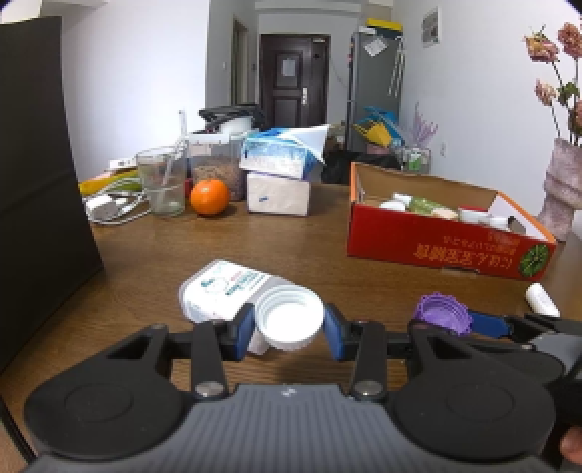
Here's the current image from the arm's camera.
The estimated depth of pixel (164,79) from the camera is 7.1 feet.
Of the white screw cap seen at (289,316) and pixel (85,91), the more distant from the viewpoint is pixel (85,91).
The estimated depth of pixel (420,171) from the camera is 6.2 feet.
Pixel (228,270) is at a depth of 0.8 feet.
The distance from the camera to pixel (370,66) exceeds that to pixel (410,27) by 1.6 feet.
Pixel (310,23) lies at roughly 11.2 feet from the camera.
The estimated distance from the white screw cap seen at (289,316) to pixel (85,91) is 12.1 feet.
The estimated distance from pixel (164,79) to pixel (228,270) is 9.2 feet.
